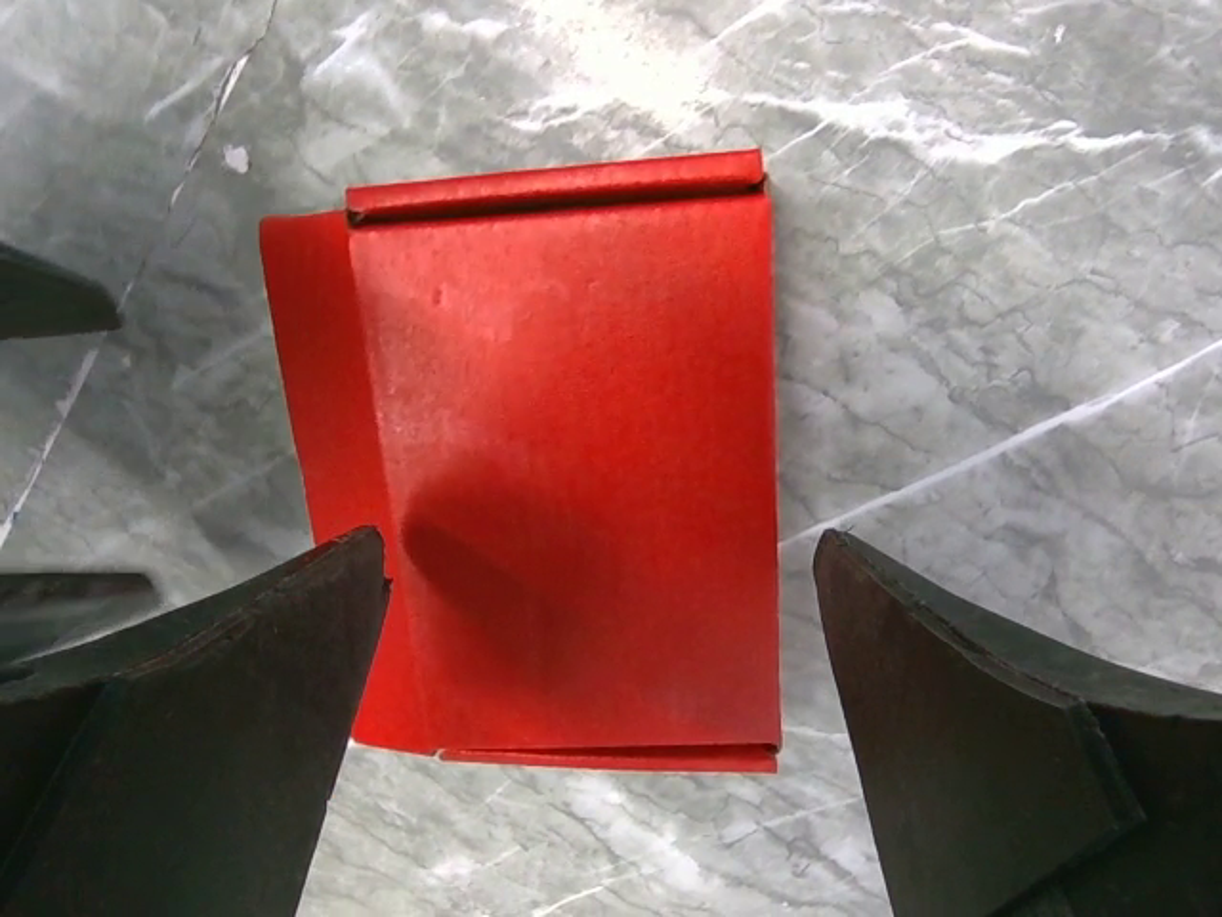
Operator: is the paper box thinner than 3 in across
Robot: No.
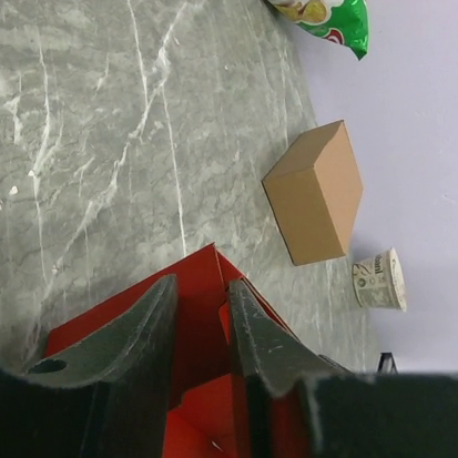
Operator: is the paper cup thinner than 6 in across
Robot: Yes.
